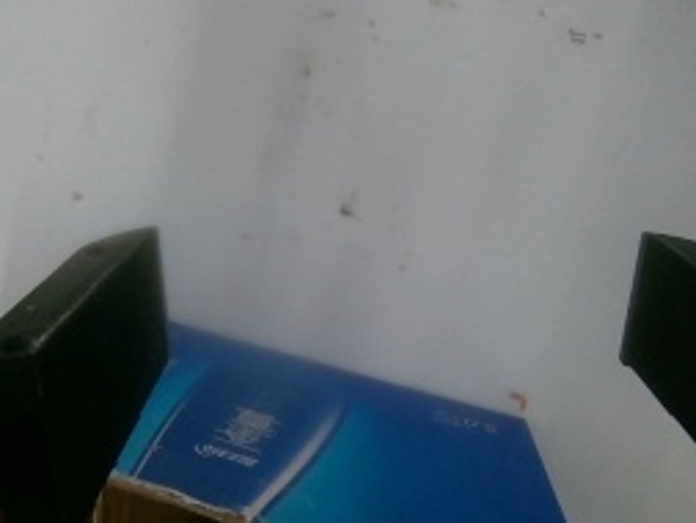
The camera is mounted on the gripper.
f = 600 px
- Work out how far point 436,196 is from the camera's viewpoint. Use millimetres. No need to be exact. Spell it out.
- Three hundred eleven millimetres
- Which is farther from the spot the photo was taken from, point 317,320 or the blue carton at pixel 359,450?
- Point 317,320
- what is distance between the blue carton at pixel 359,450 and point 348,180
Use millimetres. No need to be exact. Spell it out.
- One hundred forty-two millimetres
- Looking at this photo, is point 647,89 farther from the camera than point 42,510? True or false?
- True
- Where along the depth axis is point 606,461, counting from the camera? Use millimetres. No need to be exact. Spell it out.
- Three hundred seventeen millimetres
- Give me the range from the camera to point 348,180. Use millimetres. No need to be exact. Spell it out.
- Three hundred fifteen millimetres
